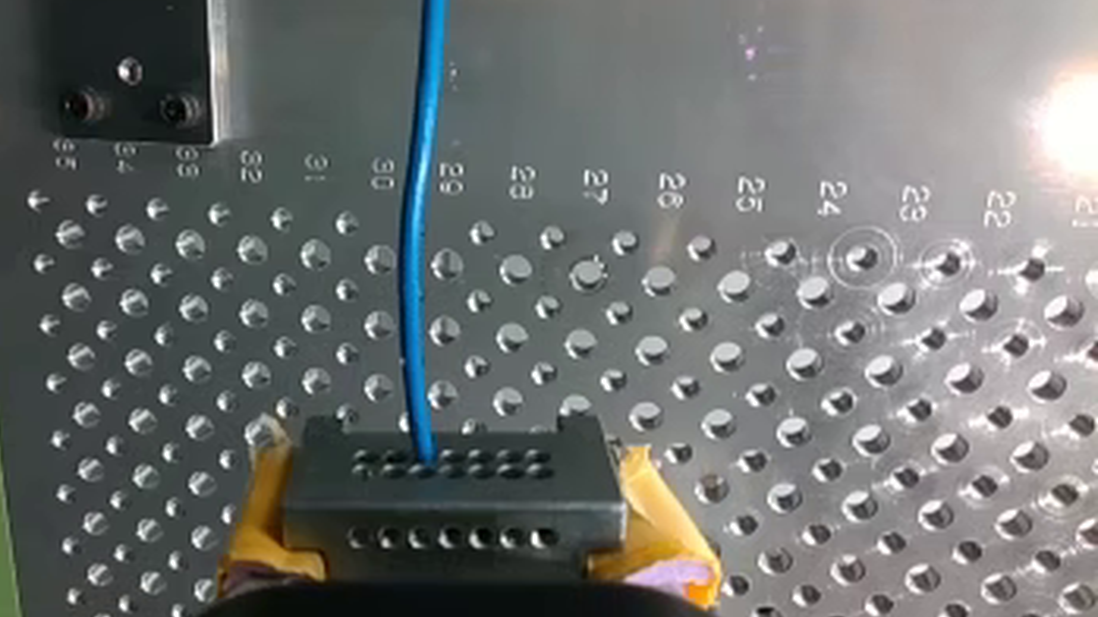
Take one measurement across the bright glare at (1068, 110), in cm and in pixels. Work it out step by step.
Physical span ~ 2.2 cm
Edge pixels: (1068, 77), (1068, 171)
Span in pixels = 171 - 77 = 94 px
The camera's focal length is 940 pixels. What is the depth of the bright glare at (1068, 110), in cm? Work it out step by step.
Distance from the camera = focal length * physical span / span in pixels = 940 * 2.2 / 94 = 22.0 cm
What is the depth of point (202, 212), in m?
0.285
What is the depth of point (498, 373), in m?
0.279
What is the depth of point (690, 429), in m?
0.272
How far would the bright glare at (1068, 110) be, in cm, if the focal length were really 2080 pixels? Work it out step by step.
Distance from the camera = focal length * physical span / span in pixels = 2080 * 2.2 / 94 = 48.7 cm
